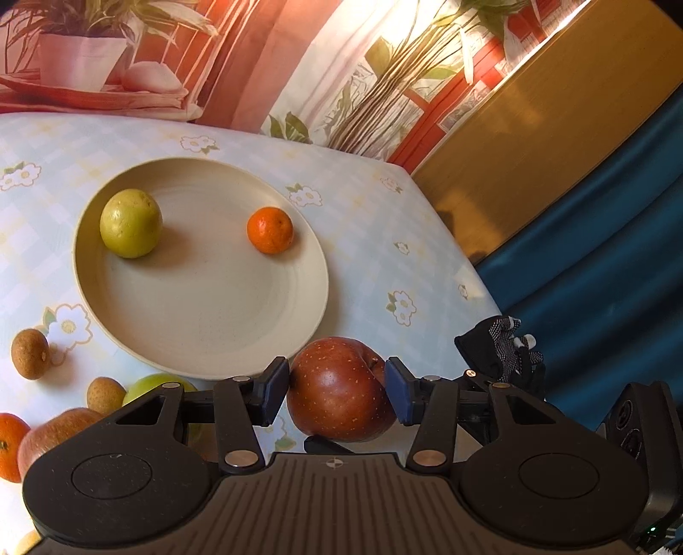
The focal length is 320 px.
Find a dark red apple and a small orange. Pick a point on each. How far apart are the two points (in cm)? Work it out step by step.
Dark red apple: at (342, 391), depth ≈ 13.8 cm
Small orange: at (270, 229), depth ≈ 24.6 cm
Gap across the image ≈ 10.6 cm
Depth gap = 24.6 - 13.8 = 10.8 cm
Straight-line distance = √(gap across the image² + depth gap²) = √(10.6² + 10.8²) = 15.1 cm
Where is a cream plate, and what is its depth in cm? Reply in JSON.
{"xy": [205, 325], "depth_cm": 20.3}
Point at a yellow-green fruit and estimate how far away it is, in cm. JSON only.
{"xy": [130, 222], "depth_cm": 16.9}
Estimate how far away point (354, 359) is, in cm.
14.6
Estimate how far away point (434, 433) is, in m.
0.069
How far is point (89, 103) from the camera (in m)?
0.287
